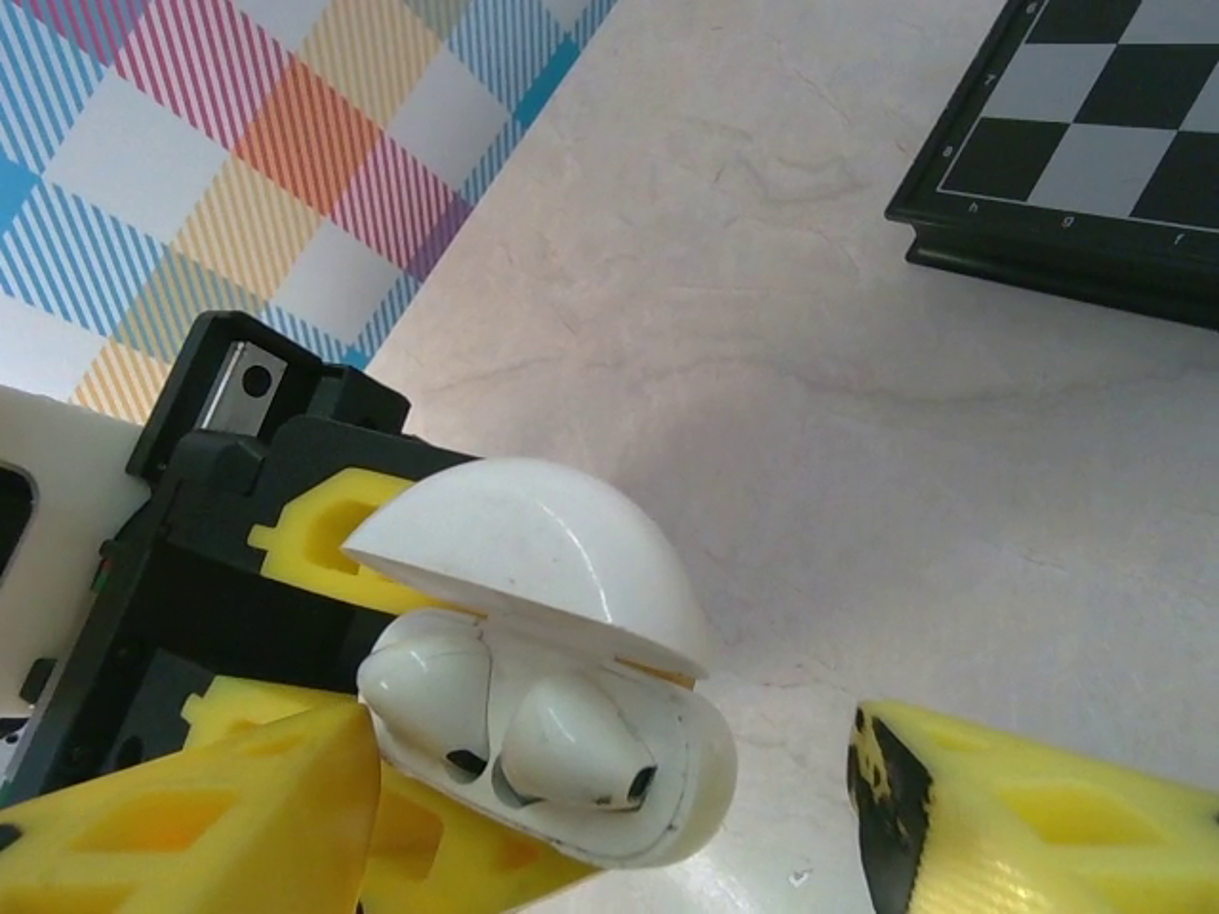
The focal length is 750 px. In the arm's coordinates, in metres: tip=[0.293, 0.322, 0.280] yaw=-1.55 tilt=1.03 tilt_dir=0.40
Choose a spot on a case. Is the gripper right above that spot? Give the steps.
Case: pixel (686, 783)
Going straight down, the gripper lands at: (612, 741)
Gap right in the picture ≈ 0.014 m
Gap up in the picture ≈ -0.006 m
Picture right, in the arm's axes = (cos(yaw), sin(yaw)) = (cos(-1.55), sin(-1.55)) = (0.021, -1.000)
Picture up, in the arm's axes = (-sin(yaw), cos(yaw)) = (1.000, 0.021)
Move = gap right × picture right + gap up × picture up = 0.014 × (0.021, -1.000) + (-0.006) × (1.000, 0.021) = (-0.006, -0.014) m
Target = tip + move = (0.293, 0.322) + (-0.006, -0.014) = (0.287, 0.308) m
Distance to move = √((-0.006)² + (-0.014)²) = 0.015 m
Lined up (within 0.02 m)? 0.015 < 0.02, so yes
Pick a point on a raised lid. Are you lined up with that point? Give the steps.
Raised lid: pixel (524, 543)
Going straight down, the gripper lands at: (612, 741)
Gap right in the picture ≈ 0.006 m (measured parallel to the ground, though from here the point appears left of the landing spot)
Gap up in the picture ≈ 0.017 m
Picture right, in the arm's axes = (cos(yaw), sin(yaw)) = (cos(-1.55), sin(-1.55)) = (0.021, -1.000)
Picture up, in the arm's axes = (-sin(yaw), cos(yaw)) = (1.000, 0.021)
Move = gap right × picture right + gap up × picture up = 0.006 × (0.021, -1.000) + 0.017 × (1.000, 0.021) = (0.017, -0.006) m
Target = tip + move = (0.293, 0.322) + (0.017, -0.006) = (0.310, 0.316) m
Distance to move = √(0.017² + (-0.006)²) = 0.018 m
Lined up (within 0.02 m)? 0.018 < 0.02, so yes
